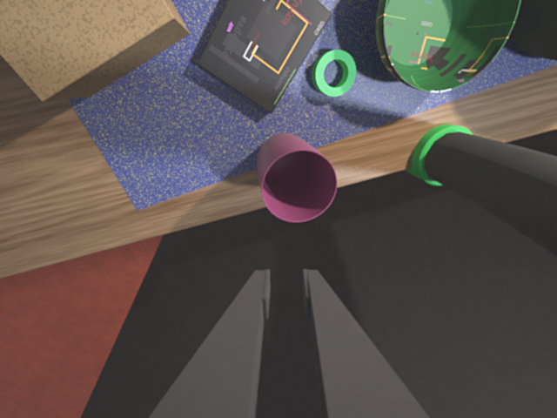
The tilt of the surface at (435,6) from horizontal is 0 deg.
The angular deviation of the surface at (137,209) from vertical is 87 deg.
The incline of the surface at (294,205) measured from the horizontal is 89 deg.
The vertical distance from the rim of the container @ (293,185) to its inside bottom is 10.9 cm.
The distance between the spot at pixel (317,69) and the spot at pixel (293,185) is 15.3 cm.
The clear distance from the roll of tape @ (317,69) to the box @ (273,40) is 1.6 cm.
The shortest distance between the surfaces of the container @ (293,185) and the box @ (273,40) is 2.9 cm.
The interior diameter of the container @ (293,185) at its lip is 8.1 cm.
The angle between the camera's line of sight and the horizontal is 63 deg.
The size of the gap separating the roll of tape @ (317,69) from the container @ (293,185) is 6.2 cm.
